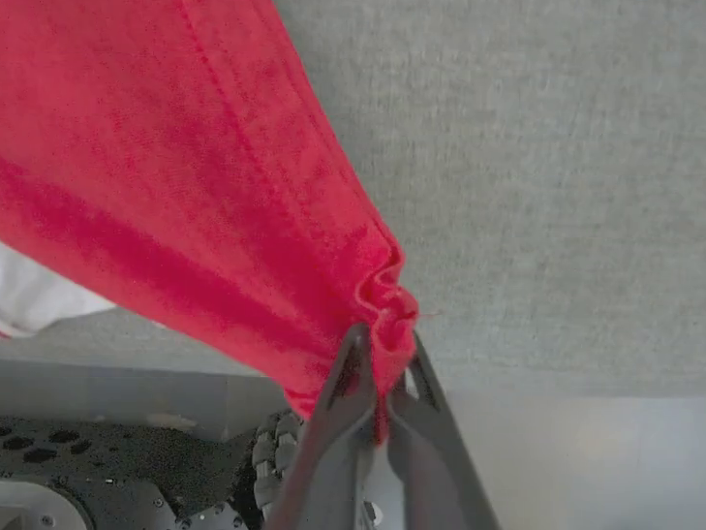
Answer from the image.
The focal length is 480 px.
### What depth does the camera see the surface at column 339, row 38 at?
The surface at column 339, row 38 lies at roughly 13.8 cm from the camera.

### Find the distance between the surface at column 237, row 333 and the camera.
The surface at column 237, row 333 appears at a camera distance of 13.2 cm.

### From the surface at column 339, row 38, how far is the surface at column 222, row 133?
The segment joining the surface at column 339, row 38 and the surface at column 222, row 133 has a length of 4.2 cm.

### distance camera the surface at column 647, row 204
The camera is separated from the surface at column 647, row 204 by 14.6 cm.

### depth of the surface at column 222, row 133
The surface at column 222, row 133 lies at roughly 13.0 cm from the camera.

